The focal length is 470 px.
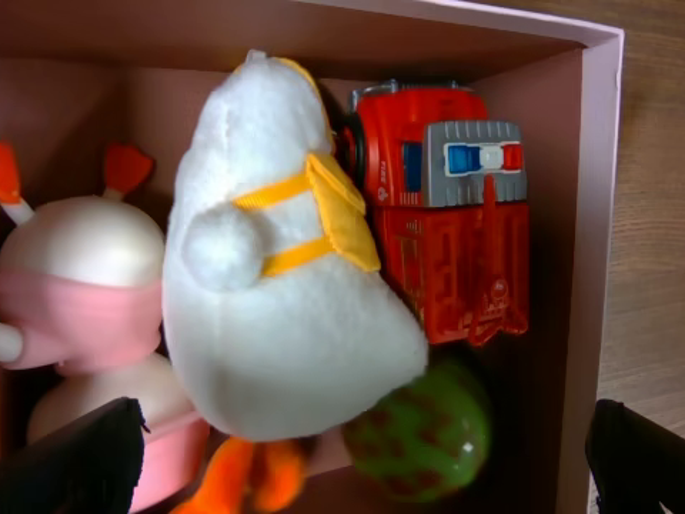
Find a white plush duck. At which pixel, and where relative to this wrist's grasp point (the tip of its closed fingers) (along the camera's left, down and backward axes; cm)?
(281, 299), offset (2.2, -2.2, -4.1)

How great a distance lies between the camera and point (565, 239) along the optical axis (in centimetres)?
15.9

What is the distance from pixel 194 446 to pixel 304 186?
96 mm

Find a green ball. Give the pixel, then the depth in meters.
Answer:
(421, 427), 0.173 meters

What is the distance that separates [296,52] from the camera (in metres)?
0.16

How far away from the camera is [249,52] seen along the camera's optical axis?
0.16 meters

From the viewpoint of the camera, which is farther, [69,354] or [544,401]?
[544,401]

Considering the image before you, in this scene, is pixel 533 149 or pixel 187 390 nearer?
pixel 187 390

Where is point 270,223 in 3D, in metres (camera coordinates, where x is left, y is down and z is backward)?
(0.020, -0.010, -0.135)

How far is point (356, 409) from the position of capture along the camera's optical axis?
0.15 metres

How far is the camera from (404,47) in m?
0.15

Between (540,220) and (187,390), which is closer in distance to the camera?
(187,390)

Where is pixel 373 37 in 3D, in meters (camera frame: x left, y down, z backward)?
(-0.010, -0.068, -0.144)

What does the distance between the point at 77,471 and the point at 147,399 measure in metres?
0.07

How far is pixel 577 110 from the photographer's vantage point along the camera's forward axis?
5.90 inches

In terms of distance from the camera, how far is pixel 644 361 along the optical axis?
0.996ft

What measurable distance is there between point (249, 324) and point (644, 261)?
0.27m

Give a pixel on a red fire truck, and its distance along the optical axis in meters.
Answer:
(460, 227), 0.152 meters

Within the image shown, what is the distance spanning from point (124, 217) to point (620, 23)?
280 mm

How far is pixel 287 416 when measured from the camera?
0.470ft

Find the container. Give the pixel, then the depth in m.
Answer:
(584, 200), 0.151 m
